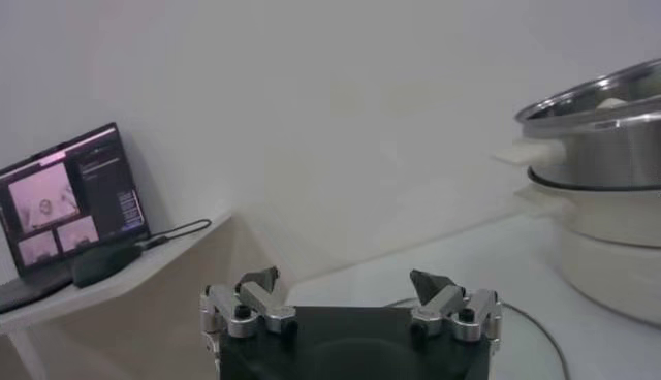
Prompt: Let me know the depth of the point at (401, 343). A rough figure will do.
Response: ~6 inches

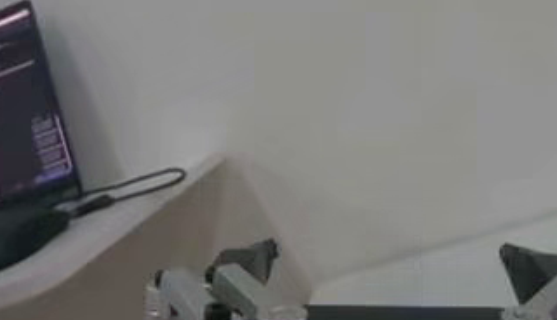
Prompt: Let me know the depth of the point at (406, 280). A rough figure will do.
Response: ~26 inches

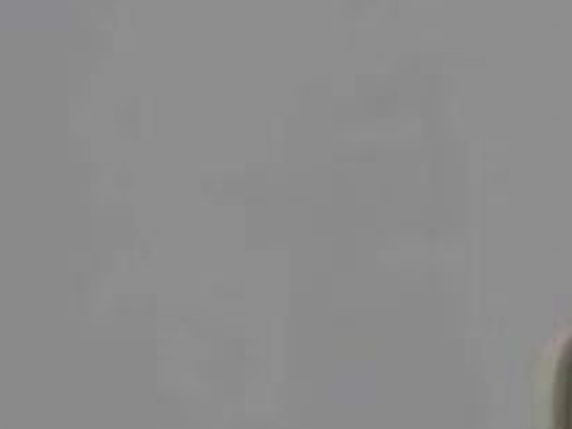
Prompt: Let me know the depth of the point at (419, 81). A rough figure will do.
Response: ~20 inches

